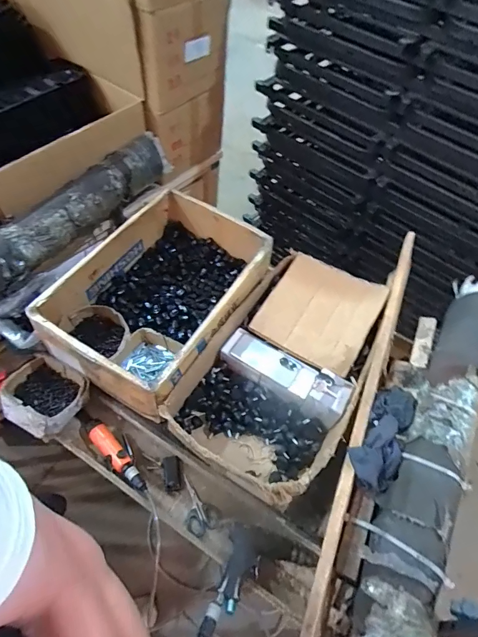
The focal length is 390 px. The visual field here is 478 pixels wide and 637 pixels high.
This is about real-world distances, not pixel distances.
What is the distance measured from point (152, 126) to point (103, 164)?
0.212 m

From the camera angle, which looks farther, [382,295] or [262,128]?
[262,128]

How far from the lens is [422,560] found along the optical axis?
59.8 cm

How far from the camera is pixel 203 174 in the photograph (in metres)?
1.528

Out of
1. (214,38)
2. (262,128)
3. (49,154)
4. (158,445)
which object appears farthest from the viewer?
(262,128)

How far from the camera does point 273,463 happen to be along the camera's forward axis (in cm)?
83.7

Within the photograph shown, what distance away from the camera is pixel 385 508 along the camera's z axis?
2.182ft

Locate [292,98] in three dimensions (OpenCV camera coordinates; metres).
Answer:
(0.205, -0.846, 1.484)

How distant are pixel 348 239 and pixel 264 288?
27.27 inches

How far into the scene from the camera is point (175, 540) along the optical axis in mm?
1345

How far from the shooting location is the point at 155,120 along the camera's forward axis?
1.181 meters

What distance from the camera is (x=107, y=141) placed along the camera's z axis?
43.84 inches

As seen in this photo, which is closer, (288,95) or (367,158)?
(367,158)

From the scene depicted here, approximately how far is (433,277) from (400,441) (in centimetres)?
89.3

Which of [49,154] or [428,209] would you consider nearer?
[49,154]

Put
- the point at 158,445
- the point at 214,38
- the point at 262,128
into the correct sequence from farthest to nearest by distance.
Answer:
the point at 262,128
the point at 214,38
the point at 158,445

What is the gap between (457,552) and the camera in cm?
153.1

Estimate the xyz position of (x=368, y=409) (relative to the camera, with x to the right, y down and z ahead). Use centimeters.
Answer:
(25.5, 18.0, 76.1)

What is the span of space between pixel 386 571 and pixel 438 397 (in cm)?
34.1

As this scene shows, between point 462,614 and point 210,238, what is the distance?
94.5 cm

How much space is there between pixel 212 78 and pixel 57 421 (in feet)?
3.734

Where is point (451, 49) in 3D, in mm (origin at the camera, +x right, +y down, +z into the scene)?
(549, -696, 996)

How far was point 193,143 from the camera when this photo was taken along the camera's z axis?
1.365 m
